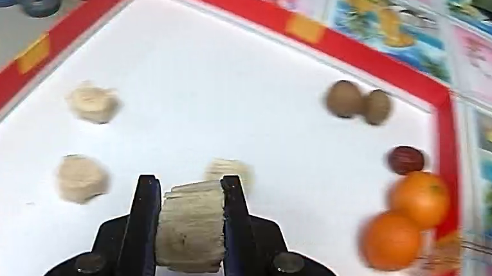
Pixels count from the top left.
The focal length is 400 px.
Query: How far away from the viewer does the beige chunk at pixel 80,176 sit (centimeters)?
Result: 17.0 cm
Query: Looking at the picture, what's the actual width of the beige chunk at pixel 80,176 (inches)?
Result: 0.9 in
